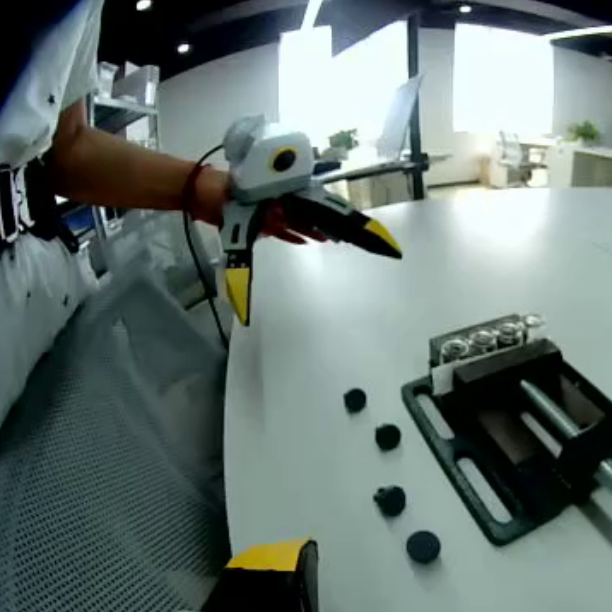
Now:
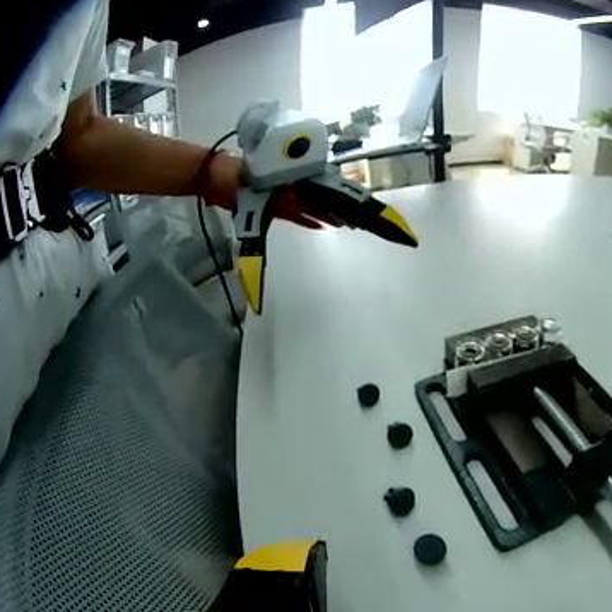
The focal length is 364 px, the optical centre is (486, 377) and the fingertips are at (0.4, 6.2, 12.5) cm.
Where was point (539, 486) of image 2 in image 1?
[531, 476]
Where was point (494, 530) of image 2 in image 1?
[489, 524]
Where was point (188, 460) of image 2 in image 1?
[178, 476]
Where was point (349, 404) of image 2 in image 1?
[336, 409]
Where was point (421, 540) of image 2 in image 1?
[414, 537]
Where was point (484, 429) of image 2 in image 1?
[473, 427]
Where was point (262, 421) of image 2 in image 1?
[251, 429]
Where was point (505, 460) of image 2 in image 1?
[495, 455]
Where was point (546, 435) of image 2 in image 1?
[535, 429]
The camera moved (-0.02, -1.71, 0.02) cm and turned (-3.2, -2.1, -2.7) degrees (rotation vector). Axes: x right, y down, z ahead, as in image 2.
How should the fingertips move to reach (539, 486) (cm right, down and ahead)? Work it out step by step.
Same point in image 1: (531, 476)
Lens distortion: small
With the camera's turn undone = (531, 476) rotated by (3.2, 2.1, 2.7) degrees = (540, 457)
Disparity in y = 457 − 486 = -29 px
Pixels from centre = 457 − 377 = 80 px
Depth = (focal length × move down − pixels from centre × move ahead) ÷ disparity = (364 × (-1.71) − 80 × 0.02) ÷ (-29) = (-622.44 − 1.6) ÷ (-29) = -624.04 ÷ (-29) = 21.5 cm
Right of the camera ≈ 3.2 cm
Down from the camera ≈ 6.7 cm
Offset = (right, down, depth) − fingertips = (3.2, 6.7, 21.5) − (0.4, 6.2, 12.5) = (2.8, 0.5, 9.0) cm
Between the fingers? no
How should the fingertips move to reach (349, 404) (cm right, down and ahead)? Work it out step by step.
Same point in image 1: (336, 409)
Lens distortion: small
With the camera's turn undone = (336, 409) rotated by (3.2, 2.1, 2.7) degrees = (351, 382)
Disparity in y = 382 − 404 = -22 px
Pixels from centre = 382 − 377 = 5 px
Depth = (focal length × move down − pixels from centre × move ahead) ÷ disparity = (364 × (-1.71) − 5 × 0.02) ÷ (-22) = (-622.44 − 0.1) ÷ (-22) = -622.54 ÷ (-22) = 28.3 cm
Right of the camera ≈ -11.2 cm
Down from the camera ≈ 2.2 cm
Offset = (right, down, depth) − fingertips = (-11.2, 2.2, 28.3) − (0.4, 6.2, 12.5) = (-11.6, -4.0, 15.8) cm
Between the fingers? no
